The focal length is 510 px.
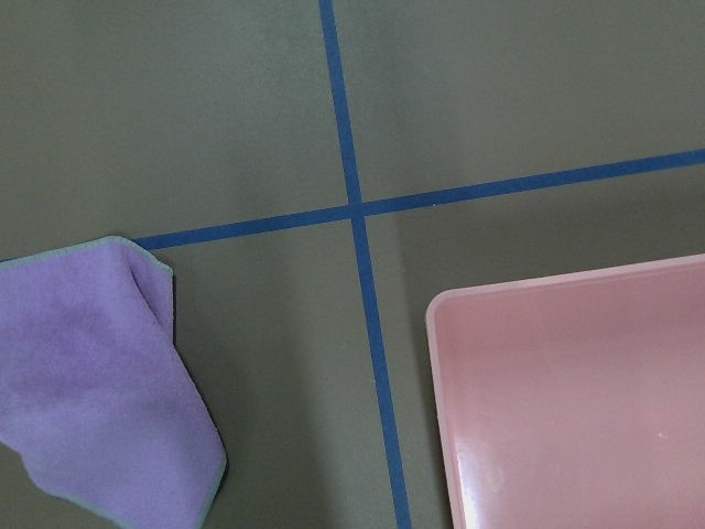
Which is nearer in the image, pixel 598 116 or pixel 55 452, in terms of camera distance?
pixel 55 452

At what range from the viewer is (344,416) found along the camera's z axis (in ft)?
1.209

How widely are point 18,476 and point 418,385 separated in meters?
0.310

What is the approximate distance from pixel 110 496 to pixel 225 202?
22.6 cm

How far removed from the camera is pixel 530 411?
14.17 inches

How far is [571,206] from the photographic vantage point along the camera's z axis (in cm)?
37.0

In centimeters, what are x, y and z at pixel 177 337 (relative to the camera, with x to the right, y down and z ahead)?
(-13.1, 5.6, 38.0)

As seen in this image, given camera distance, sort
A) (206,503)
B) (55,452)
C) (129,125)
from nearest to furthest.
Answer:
1. (55,452)
2. (206,503)
3. (129,125)

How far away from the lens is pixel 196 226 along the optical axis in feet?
1.248

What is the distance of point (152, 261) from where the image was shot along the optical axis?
375mm

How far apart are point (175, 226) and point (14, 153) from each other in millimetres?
138

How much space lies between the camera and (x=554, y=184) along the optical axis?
372 millimetres

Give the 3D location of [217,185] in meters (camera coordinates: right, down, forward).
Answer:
(-0.102, -0.058, 0.381)

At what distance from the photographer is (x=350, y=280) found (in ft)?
1.226

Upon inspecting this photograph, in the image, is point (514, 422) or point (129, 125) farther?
point (129, 125)

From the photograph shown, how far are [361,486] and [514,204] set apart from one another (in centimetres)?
23.2

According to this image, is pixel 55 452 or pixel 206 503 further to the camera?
pixel 206 503

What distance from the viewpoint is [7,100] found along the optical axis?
39.1 cm

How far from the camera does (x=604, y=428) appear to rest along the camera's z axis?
0.356m

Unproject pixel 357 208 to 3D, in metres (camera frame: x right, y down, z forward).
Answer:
(0.003, -0.040, 0.377)

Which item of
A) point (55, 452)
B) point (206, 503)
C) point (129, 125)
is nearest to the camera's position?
point (55, 452)

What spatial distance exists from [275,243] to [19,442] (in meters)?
0.212

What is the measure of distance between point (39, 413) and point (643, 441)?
0.408 m
